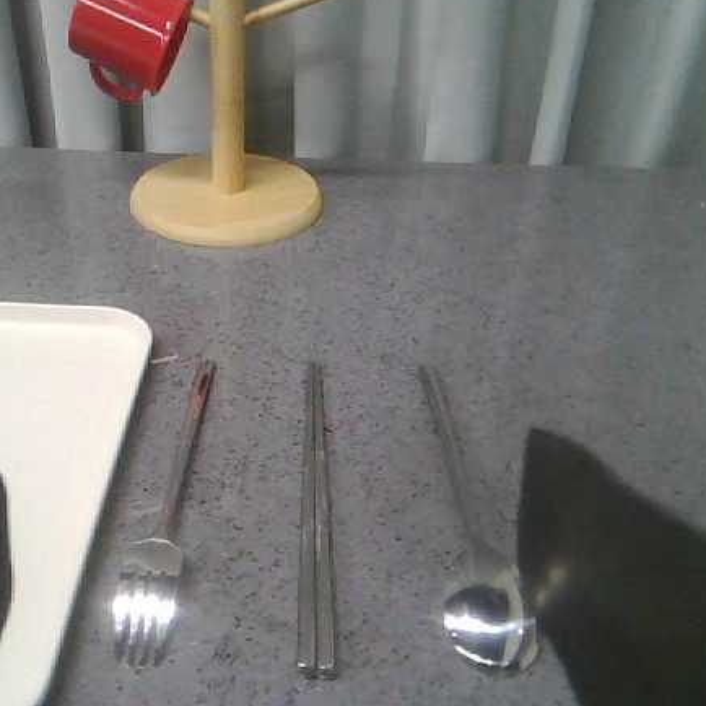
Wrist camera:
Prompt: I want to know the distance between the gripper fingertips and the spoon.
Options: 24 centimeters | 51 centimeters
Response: 24 centimeters

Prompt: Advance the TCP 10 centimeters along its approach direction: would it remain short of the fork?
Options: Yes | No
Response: Yes

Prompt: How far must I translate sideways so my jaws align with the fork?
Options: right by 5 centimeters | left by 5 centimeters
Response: left by 5 centimeters

